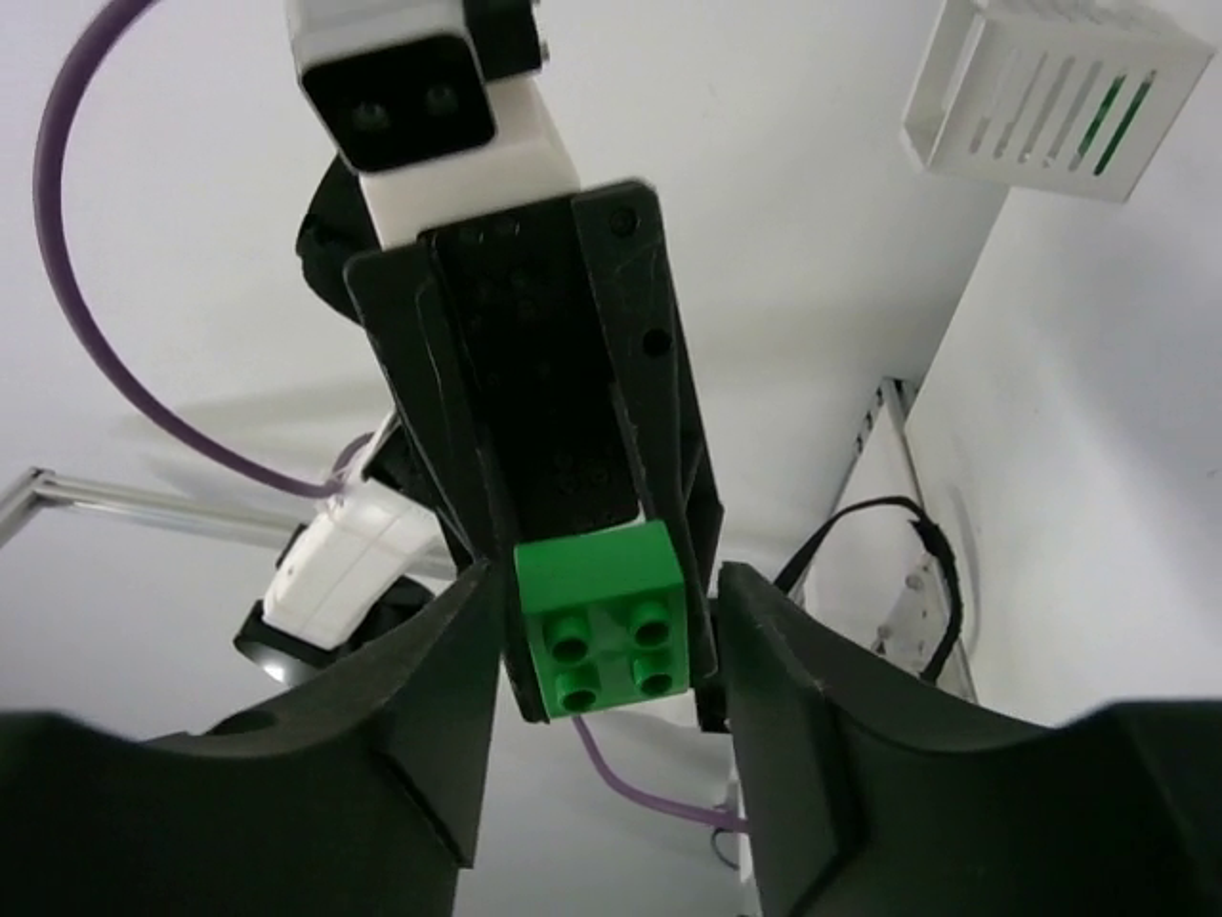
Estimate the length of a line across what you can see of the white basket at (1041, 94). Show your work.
Physical size ≈ 12.8 cm
Edges: (924, 72), (1176, 112)
Size in pixels = sqrt((1176 - 924)^2 + (112 - 72)^2) = 255 px
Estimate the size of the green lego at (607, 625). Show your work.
Physical size ≈ 3.6 cm
Edges: (591, 534), (622, 703)
Size in pixels = sqrt((622 - 591)^2 + (703 - 534)^2) = 172 px
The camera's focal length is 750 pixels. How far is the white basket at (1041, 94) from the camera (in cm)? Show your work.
Depth = focal length * physical size / size in pixels = 750 * 12.8 / 255 = 37.6 cm
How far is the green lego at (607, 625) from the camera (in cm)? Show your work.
Depth = focal length * physical size / size in pixels = 750 * 3.6 / 172 = 15.7 cm
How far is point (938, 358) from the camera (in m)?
0.61
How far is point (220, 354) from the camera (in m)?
0.84
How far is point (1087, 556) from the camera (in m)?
0.37
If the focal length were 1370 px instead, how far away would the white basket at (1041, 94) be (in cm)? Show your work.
Depth = focal length * physical size / size in pixels = 1370 * 12.8 / 255 = 68.8 cm
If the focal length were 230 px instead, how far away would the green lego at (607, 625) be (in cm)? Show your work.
Depth = focal length * physical size / size in pixels = 230 * 3.6 / 172 = 4.8 cm
